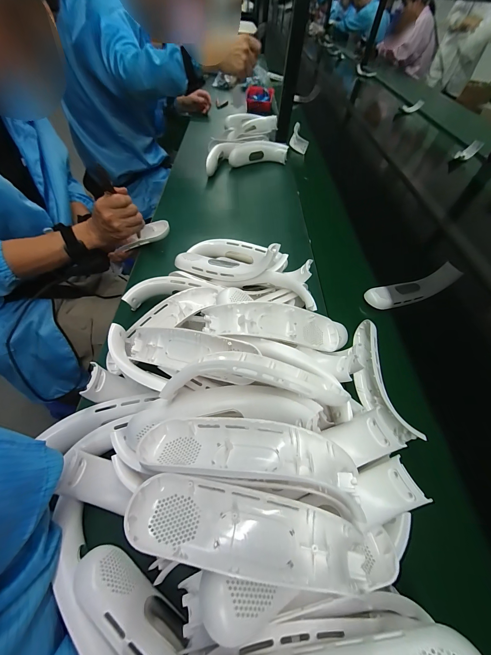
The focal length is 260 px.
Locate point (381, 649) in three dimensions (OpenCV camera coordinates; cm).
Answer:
(9.5, 22.5, 18.3)

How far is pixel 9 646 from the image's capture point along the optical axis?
0.185 metres

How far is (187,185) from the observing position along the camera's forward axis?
793 mm

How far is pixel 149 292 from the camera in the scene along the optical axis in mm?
455

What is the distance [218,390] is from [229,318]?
94 mm

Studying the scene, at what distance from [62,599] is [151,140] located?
1398mm

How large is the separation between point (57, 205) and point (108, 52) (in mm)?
445

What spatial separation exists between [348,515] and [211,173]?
88.4 cm

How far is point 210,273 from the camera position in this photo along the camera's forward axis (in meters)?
0.468

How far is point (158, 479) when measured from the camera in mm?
217

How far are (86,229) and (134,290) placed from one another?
0.627 ft

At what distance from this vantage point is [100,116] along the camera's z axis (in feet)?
3.052

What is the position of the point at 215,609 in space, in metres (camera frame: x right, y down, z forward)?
(-0.020, 0.191, 0.177)

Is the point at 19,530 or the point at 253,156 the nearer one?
the point at 19,530

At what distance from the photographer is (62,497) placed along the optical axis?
268mm

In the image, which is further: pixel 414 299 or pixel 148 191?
pixel 148 191

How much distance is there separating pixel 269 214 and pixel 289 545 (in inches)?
28.43

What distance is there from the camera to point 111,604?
21.8cm

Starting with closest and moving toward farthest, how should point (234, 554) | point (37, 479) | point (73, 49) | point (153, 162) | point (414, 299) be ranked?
point (234, 554) → point (37, 479) → point (414, 299) → point (73, 49) → point (153, 162)

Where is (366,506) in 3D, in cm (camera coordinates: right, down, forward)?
(11.4, 16.7, 24.5)

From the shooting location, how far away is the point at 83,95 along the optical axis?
872 mm

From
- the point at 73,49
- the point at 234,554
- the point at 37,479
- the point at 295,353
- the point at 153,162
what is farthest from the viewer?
the point at 153,162
